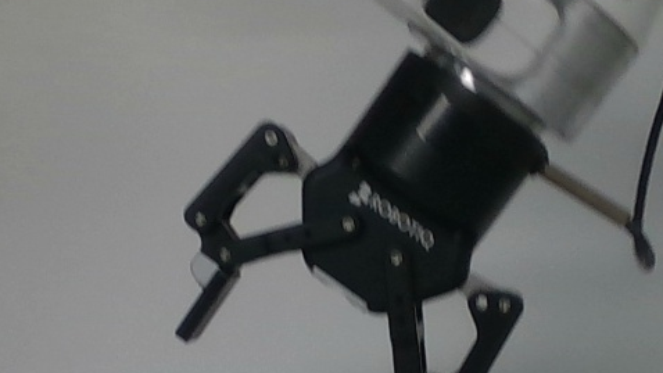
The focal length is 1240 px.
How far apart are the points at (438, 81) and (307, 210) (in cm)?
8.0
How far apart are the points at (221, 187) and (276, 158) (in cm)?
2.7
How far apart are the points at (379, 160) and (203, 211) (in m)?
0.083
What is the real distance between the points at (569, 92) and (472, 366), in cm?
12.1
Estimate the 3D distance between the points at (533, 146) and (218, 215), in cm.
13.8
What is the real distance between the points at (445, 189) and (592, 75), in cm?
7.5
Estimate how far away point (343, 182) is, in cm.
53.0
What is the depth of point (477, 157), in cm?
50.2
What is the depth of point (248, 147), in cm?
53.1
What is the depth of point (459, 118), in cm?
49.8
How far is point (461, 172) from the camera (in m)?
0.502
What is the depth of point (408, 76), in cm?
50.8
